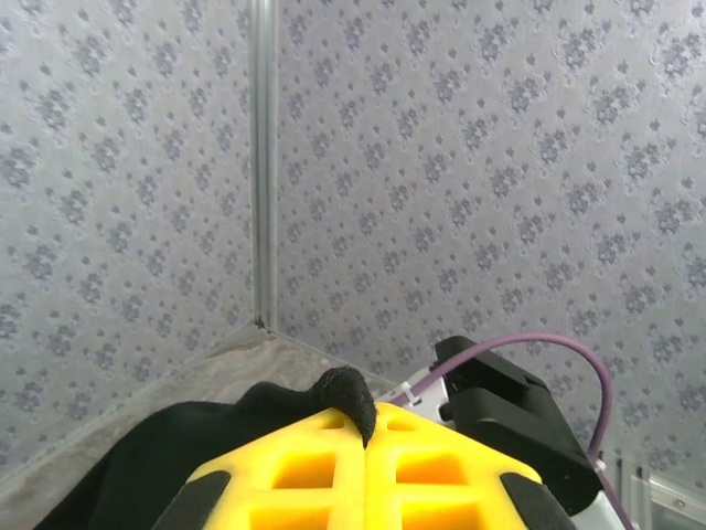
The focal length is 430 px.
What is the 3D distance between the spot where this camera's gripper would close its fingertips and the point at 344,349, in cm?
89.4

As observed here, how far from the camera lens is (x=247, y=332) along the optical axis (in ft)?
3.215

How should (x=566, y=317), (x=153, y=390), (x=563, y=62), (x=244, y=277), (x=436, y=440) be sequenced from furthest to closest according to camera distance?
(x=244, y=277) > (x=153, y=390) > (x=566, y=317) > (x=563, y=62) > (x=436, y=440)

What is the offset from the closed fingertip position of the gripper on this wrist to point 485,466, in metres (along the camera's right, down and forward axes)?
(0.018, -0.005, -0.029)

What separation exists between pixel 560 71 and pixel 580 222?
217mm

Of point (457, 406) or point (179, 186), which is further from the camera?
point (179, 186)

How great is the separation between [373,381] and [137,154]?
58.2 cm

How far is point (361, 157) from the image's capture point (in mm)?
788

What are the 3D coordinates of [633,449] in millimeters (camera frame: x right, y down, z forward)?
(460, 308, 715)

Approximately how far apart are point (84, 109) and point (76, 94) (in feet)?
0.067

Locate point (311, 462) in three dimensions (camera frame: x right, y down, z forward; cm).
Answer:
(-0.8, 3.2, 7.1)

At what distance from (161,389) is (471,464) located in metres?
0.841

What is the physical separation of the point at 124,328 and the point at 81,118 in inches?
13.37

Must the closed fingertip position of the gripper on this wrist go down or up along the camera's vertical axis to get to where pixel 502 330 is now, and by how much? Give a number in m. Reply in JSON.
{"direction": "down", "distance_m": 0.080}

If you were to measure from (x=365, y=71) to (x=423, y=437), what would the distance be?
748 millimetres

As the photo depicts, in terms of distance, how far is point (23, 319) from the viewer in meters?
0.584

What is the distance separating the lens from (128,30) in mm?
598

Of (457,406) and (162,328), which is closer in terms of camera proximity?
(457,406)

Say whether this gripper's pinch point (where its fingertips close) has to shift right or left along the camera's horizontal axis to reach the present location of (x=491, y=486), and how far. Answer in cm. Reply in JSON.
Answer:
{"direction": "right", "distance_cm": 1.7}

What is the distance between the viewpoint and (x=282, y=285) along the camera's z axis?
100.4 centimetres

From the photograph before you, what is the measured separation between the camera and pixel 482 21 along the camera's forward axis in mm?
621

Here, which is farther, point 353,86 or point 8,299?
point 353,86

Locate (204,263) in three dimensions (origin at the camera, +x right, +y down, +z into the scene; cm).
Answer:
(-30.1, -0.5, 84.7)

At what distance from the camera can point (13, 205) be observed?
0.537 meters

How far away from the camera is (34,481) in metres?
0.608

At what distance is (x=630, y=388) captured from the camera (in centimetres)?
68.6

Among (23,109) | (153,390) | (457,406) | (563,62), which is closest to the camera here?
(457,406)
